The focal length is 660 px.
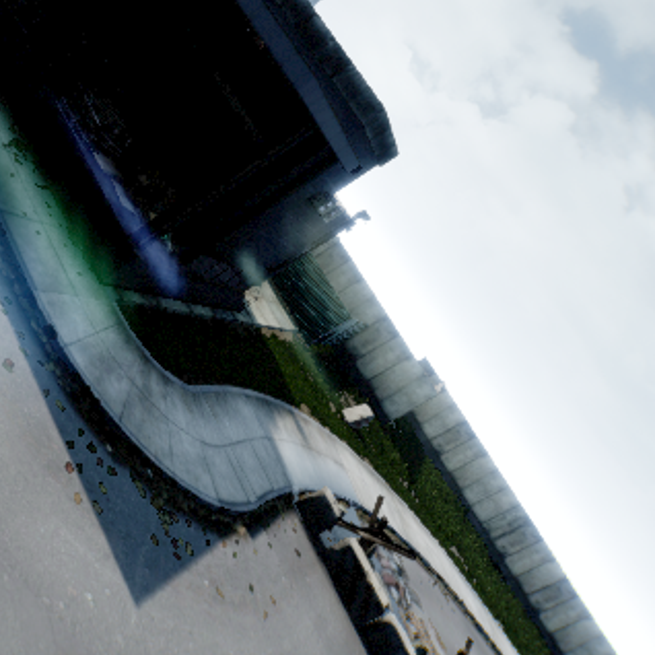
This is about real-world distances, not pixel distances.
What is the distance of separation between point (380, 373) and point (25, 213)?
87.2 feet

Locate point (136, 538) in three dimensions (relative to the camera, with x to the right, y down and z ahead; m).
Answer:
(-3.00, 3.24, 10.16)

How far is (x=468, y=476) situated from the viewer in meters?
47.8

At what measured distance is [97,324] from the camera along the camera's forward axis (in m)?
12.3

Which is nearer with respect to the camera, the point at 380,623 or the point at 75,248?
the point at 75,248

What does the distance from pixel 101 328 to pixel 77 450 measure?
315cm

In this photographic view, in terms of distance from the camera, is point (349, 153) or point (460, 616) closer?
point (349, 153)

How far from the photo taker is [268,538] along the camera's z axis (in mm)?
14980

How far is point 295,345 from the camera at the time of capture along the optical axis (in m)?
29.1

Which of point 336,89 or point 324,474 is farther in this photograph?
point 324,474

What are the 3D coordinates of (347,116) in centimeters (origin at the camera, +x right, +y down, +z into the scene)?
(40, -530, 1632)

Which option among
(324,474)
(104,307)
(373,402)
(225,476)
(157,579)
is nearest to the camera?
(157,579)

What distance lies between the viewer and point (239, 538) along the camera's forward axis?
13.6 meters

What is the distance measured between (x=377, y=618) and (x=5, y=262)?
12595mm

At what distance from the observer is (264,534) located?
14891 mm

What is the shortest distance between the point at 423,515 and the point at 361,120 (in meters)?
22.0

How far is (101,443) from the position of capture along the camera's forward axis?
10601 mm

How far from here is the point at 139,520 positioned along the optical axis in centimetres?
1048

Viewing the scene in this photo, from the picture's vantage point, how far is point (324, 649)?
14560 mm

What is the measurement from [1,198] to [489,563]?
39527mm

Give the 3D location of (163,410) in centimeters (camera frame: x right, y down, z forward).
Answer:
(-332, 163, 1296)

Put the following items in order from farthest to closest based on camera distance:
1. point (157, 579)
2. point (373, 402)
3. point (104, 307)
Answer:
1. point (373, 402)
2. point (104, 307)
3. point (157, 579)

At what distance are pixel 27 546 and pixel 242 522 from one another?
6.62 m
